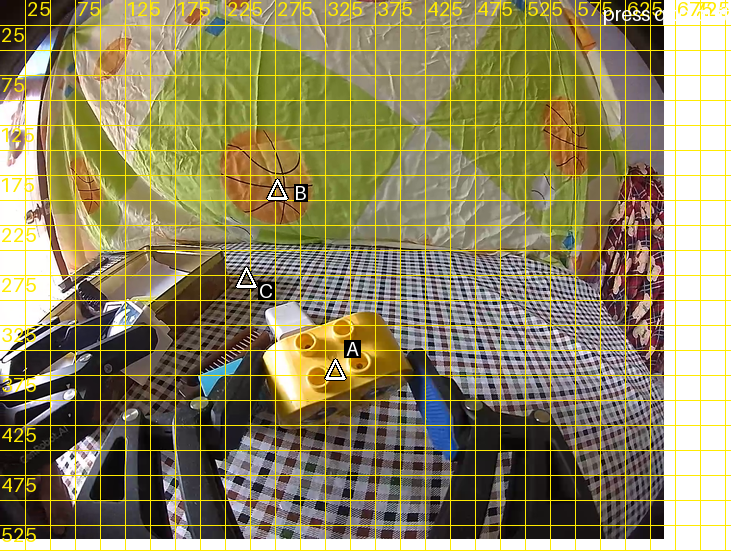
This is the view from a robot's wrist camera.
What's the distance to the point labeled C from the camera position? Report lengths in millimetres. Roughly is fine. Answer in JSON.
{"result_mm": 352}
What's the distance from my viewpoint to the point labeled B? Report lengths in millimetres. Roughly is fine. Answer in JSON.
{"result_mm": 371}
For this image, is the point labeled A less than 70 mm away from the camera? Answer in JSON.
{"result": false}
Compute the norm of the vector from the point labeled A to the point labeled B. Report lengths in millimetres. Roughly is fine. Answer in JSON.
{"result_mm": 346}
